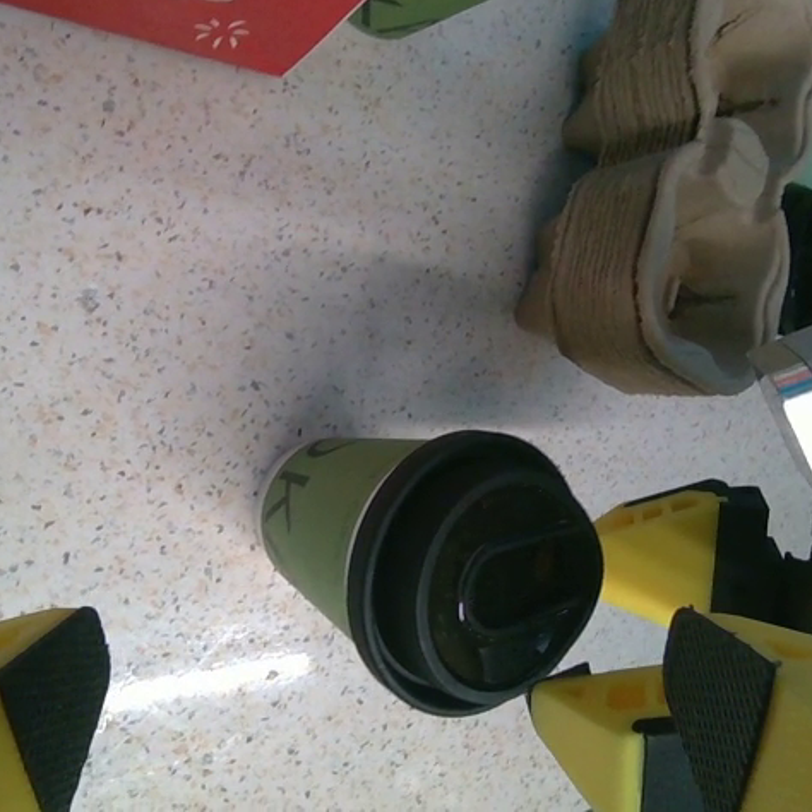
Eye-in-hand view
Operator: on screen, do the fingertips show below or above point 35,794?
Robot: Above
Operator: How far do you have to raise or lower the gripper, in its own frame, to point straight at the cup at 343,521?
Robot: 2.1 inches down
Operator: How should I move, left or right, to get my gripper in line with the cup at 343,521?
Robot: Left
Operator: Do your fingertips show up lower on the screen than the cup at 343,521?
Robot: Yes
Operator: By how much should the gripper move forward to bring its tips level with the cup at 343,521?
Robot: 3.9 inches
